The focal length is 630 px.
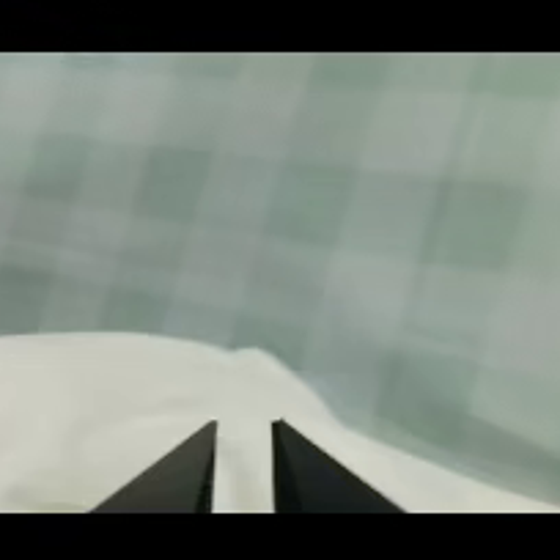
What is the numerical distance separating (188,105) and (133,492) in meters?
0.261

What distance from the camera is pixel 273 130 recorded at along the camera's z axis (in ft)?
1.083

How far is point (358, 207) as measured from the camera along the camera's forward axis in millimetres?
308

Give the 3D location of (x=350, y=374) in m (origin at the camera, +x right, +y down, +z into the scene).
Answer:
(0.033, 0.044, 0.295)

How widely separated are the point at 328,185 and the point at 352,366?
0.090m

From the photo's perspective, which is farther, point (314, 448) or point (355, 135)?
point (355, 135)

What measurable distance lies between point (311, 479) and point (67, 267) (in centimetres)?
25.5

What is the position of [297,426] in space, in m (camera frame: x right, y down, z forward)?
(0.008, 0.069, 0.291)

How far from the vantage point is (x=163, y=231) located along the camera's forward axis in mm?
342

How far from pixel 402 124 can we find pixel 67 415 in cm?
21.6

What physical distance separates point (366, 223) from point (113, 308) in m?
0.145

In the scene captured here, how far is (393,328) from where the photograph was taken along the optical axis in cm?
29.3

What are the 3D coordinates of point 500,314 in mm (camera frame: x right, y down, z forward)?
(95, 15, 279)

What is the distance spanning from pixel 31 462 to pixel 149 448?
60 mm

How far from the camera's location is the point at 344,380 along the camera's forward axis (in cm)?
29.5

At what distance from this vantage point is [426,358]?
286mm

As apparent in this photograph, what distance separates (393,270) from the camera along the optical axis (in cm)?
29.7

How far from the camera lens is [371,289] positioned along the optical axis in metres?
0.299

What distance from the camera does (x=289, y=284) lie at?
0.313 metres

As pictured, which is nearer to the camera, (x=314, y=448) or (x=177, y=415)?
(x=314, y=448)
